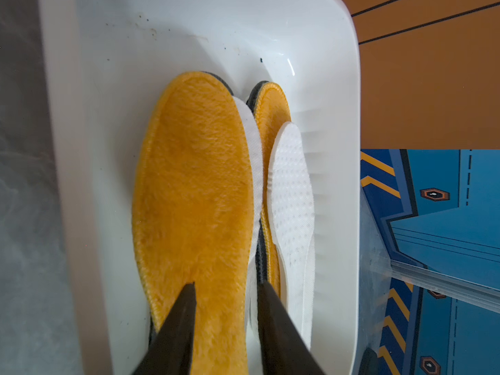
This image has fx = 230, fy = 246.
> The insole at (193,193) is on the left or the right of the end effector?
Left
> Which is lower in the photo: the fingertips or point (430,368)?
Point (430,368)
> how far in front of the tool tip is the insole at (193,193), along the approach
4.5 cm
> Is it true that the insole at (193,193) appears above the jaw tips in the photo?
Yes
